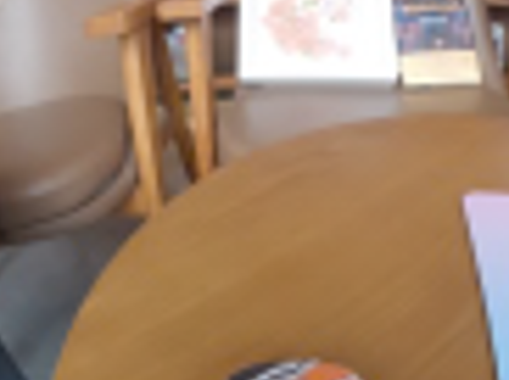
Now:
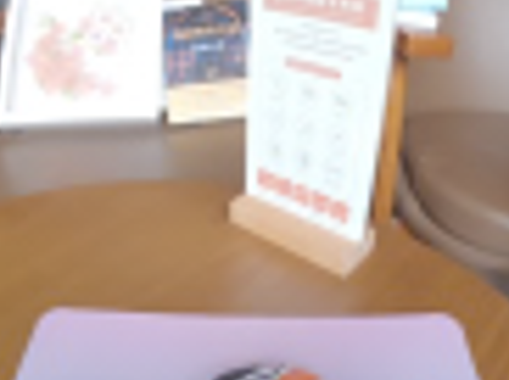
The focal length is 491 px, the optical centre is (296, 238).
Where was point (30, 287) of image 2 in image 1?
[432, 178]
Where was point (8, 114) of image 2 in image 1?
[250, 69]
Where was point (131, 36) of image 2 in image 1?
[361, 6]
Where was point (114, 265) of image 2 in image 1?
[490, 166]
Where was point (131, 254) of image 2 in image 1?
[497, 160]
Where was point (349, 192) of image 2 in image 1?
out of view
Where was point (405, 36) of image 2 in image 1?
out of view
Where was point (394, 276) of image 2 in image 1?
out of view
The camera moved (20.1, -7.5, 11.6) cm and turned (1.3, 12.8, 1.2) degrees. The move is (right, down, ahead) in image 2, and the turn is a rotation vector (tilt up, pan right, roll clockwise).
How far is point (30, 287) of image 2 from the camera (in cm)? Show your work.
In image 1: (432, 178)
Lens distortion: too large to triangulate
Depth ≈ 29.5 cm
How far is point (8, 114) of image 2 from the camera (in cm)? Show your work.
In image 1: (250, 69)
Lens distortion: too large to triangulate
Depth ≈ 69.3 cm
